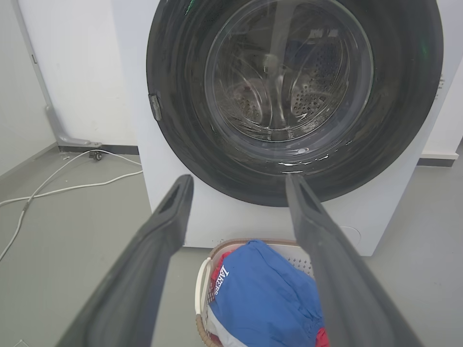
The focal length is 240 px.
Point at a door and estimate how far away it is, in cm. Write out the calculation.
Location: (399, 97)
Edge pixels: (149, 103), (432, 103)
Span in pixels = 432 − 149 = 283 px
Real span ≈ 48.5 cm
Distance = focal length × real span / span in pixels = 240 × 48.5 / 283 = 41.1 cm
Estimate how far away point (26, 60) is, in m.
0.935
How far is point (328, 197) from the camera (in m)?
0.496
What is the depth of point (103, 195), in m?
0.920
